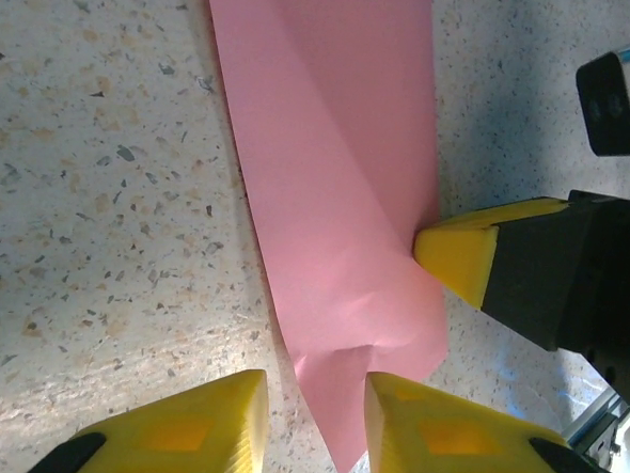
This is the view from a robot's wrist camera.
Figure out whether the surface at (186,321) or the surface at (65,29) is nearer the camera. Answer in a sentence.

The surface at (65,29) is the nearer one.

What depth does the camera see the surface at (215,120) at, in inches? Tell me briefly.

Somewhere near 5.0 inches.

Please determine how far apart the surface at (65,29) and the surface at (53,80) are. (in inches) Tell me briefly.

roughly 0.5 inches

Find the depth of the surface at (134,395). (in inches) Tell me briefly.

About 4.9 inches.

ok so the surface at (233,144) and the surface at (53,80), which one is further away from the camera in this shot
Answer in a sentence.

The surface at (233,144) is the more distant one.

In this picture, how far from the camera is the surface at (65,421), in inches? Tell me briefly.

About 4.5 inches.

